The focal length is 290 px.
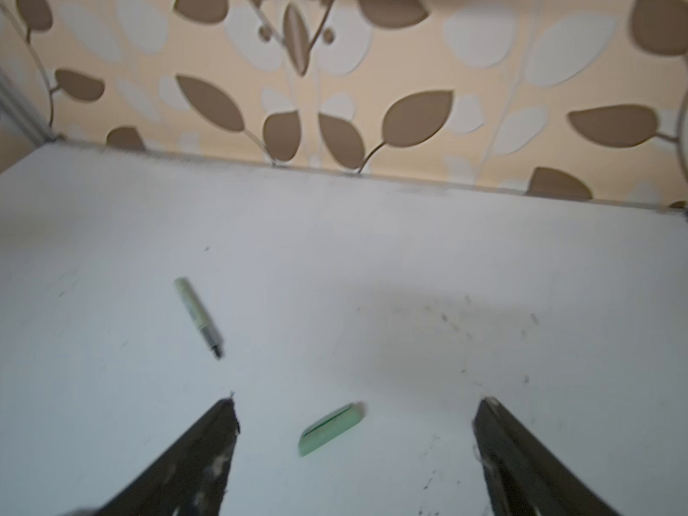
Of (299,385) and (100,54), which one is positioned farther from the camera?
(100,54)

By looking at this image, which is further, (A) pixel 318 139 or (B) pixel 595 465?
(A) pixel 318 139

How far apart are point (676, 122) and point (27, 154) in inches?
43.75

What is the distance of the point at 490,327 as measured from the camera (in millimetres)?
315

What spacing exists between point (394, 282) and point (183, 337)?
0.827 feet

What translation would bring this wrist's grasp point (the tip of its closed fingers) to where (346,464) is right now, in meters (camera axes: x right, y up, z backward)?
(-0.001, -0.116, -0.155)

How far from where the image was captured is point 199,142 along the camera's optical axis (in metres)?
0.532

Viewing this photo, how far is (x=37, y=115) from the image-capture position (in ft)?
1.913

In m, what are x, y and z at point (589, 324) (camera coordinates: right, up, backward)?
(0.269, -0.068, -0.308)

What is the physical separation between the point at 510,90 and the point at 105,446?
567 millimetres

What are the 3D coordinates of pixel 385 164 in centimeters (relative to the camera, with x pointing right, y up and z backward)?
(7.1, 14.5, -47.4)

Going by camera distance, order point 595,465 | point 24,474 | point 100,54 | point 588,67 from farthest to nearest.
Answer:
point 100,54, point 588,67, point 24,474, point 595,465

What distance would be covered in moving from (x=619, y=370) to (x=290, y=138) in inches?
19.93

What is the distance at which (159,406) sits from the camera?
0.292m

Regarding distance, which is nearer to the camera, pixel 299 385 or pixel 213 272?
pixel 299 385

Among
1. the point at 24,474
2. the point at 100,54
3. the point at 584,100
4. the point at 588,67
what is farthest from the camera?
the point at 100,54

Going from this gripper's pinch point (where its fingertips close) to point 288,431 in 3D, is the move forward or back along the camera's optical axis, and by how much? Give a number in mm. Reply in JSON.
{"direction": "forward", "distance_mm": 173}

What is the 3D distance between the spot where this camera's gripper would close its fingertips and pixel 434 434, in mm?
206

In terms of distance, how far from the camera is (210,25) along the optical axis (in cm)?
38.9

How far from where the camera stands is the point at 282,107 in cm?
44.6

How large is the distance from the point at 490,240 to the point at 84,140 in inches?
31.03

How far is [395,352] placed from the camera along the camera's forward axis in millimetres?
306

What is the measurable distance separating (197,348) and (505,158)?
47.4cm

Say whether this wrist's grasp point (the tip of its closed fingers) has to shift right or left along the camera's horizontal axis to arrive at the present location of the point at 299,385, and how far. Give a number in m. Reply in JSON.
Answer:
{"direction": "left", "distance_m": 0.048}

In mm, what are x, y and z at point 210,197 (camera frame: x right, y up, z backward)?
(-222, 96, -489)

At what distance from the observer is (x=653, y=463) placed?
0.233 metres

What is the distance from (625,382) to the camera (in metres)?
0.270
